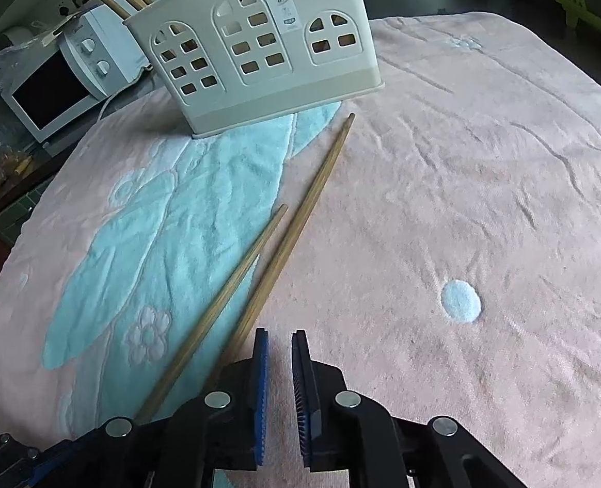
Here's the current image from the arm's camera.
How much distance lies between point [374, 141] and point [83, 234], point to point (cm)? Round it. Answer in a sentence. A straight line from point [374, 141] to point [83, 234] would be 27 cm long.
How much distance lies between point [274, 63] and point [61, 37], point to point (cm)? Round it. Answer in a sentence. A straight line from point [274, 63] to point [61, 37] would be 69 cm long.
How much distance lies between point [338, 225] and point [411, 366], point to point (cm)? Round it. Answer in a sentence. A straight line from point [338, 225] to point [411, 366] would be 9 cm long.
From this vantage point, how far off is point [83, 234] (cm)? Round it. Answer in a sentence. From the look of it, point [83, 234] is 26 cm from the camera.
depth check: point [61, 37] vs point [374, 141], which is farther
Answer in a sentence. Ranking point [61, 37] and point [374, 141] by depth, the farther comes out as point [61, 37].
Estimate the distance between the camera and point [249, 106]. Report lengths in cm. Round it. Answer in a sentence. From the look of it, point [249, 106] is 26 cm from the camera.
the depth at point [411, 366] (cm)? Round it. Tell me briefly. The distance from the camera to point [411, 366] is 12 cm.
Depth to point [274, 63], please. Report lengths in cm. Round it. Tell me briefly. Point [274, 63] sits 23 cm from the camera.
